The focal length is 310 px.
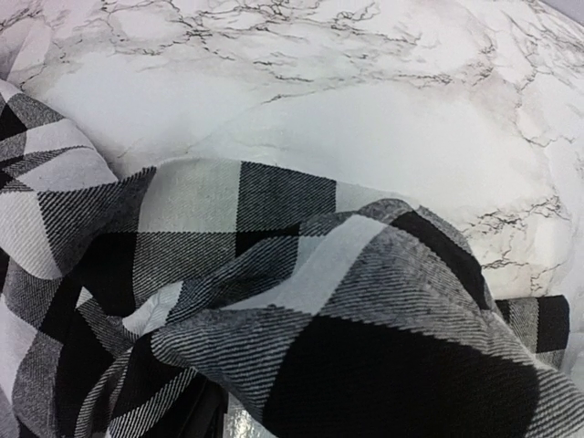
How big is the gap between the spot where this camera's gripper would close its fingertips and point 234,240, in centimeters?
5.3

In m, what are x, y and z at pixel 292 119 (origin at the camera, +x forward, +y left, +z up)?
(0.135, -0.004, 0.043)

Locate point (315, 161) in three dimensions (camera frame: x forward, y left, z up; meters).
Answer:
(0.132, -0.013, 0.023)

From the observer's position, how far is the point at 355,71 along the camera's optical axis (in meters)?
0.139

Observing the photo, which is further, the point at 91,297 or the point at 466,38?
the point at 466,38

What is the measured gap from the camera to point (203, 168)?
128 millimetres

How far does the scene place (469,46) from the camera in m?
0.143

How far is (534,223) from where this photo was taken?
0.426ft

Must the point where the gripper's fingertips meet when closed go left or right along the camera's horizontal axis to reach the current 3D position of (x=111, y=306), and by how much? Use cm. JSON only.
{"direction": "left", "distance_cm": 6.9}

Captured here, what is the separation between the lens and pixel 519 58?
0.144 m

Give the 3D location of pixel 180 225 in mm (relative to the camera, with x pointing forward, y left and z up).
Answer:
(118, 41, -4)

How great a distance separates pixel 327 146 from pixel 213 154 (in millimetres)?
50

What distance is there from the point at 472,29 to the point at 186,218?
194mm

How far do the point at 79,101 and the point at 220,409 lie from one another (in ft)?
0.524

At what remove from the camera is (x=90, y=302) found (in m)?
0.108

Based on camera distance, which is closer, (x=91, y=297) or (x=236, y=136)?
(x=91, y=297)

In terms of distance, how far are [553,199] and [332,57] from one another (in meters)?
0.145

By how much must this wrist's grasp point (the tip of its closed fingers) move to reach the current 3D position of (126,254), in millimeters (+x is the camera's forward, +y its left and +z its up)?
(19, 63, 37)

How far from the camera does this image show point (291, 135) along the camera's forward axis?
13.4cm

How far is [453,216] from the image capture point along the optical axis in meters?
0.130

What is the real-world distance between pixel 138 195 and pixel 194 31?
0.093 m

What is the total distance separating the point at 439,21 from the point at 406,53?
0.041 meters

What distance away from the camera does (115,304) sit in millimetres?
107
